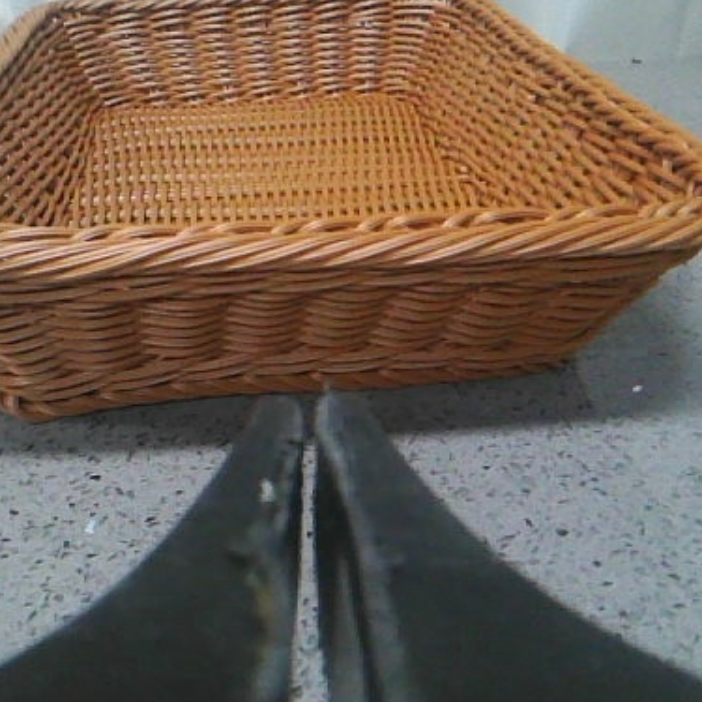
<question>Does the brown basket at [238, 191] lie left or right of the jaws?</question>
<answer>left</answer>
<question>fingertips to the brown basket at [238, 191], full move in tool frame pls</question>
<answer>24 mm left; 44 mm down; 275 mm forward</answer>
